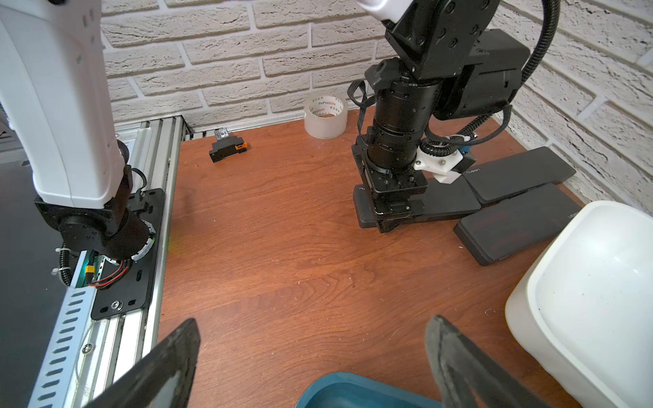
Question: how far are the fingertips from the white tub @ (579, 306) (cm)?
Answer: 41.5cm

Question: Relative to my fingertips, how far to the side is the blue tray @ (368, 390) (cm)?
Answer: 4.8cm to the right

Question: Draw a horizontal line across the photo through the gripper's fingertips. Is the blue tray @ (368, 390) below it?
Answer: yes

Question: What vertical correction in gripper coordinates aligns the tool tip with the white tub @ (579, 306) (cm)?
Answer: 16.5cm down

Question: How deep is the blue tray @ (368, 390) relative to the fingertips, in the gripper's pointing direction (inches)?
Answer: 2.1in

